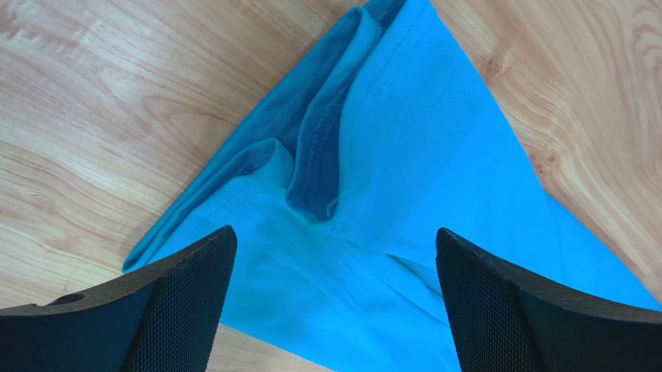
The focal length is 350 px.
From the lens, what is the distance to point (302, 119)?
0.178 metres

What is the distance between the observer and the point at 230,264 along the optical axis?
0.141 metres

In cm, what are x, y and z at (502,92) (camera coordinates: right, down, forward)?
(10.6, -5.8, 21.2)

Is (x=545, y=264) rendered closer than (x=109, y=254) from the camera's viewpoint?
No

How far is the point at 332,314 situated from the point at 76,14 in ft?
0.713

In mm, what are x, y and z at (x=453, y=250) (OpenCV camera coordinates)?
(44, 23, 124)

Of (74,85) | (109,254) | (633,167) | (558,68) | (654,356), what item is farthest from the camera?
(633,167)

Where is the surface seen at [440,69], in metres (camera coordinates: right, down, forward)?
(0.060, -0.063, 0.188)

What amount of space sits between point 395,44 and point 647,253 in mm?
355

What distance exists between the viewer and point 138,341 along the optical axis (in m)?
0.076

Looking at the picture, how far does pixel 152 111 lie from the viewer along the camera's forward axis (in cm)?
16.3

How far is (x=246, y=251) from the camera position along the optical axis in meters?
0.201

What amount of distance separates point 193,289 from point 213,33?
113mm

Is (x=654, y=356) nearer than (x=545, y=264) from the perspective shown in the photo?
Yes

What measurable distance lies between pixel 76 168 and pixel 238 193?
0.244 feet

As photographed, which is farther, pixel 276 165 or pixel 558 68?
pixel 558 68

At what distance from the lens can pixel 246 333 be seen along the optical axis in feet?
0.758

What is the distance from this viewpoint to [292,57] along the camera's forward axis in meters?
0.170

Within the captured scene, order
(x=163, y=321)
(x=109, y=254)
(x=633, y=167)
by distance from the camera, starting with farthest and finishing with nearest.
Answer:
(x=633, y=167) → (x=109, y=254) → (x=163, y=321)

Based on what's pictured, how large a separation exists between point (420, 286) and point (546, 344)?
7.48 inches

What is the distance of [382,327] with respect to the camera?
0.865 feet

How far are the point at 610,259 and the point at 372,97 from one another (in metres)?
0.295

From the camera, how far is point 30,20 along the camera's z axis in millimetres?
138
